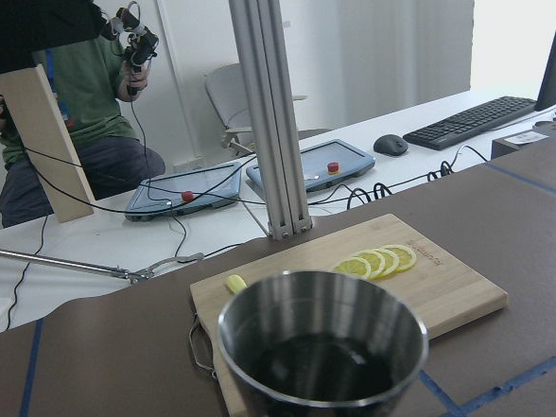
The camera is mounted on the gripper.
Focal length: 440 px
Let me know the depth of the spot at pixel (x=17, y=366). Report lengths in mm.
552 mm
Judge whether the spot at pixel (x=228, y=120) lies more than 3000 mm away from the camera.
No
Measure the straight-line distance from the spot at pixel (x=75, y=208) to the spot at pixel (x=228, y=120). Report lengths in mm.
1218 mm
distance from camera to the spot at pixel (x=75, y=208) (mm)?
1189 mm
Which one's further back, the spot at pixel (x=290, y=120) or the spot at pixel (x=13, y=305)?
The spot at pixel (x=13, y=305)
In three-dimensional space, how far apart are the spot at pixel (x=116, y=72) and the spot at pixel (x=208, y=236) (mm)?
934 mm
Depth of the spot at pixel (x=116, y=72) from the viewer (mm)?
1599 mm
Any idea how far the spot at pixel (x=13, y=305) is from the spot at pixel (x=290, y=120) (mm)?
675 mm
